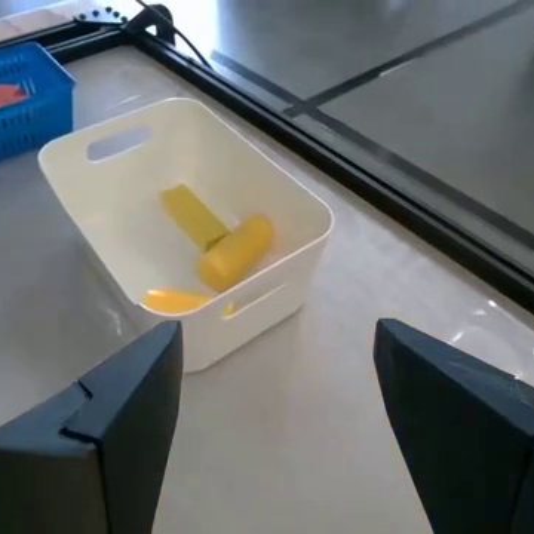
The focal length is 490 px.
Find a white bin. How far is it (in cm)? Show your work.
Location: (183, 149)
Opposite edges: (106, 269), (272, 163)
Span in pixels = sqrt((272 - 106)**2 + (269 - 163)**2) = 197 px
Real span ~ 15.3 cm
Distance = focal length * real span / span in pixels = 490 * 15.3 / 197 = 38.1 cm
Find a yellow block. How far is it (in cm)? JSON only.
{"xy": [203, 227], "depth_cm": 39.5}
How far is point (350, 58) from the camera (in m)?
2.31
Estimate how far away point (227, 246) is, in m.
0.36
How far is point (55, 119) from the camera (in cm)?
47.0
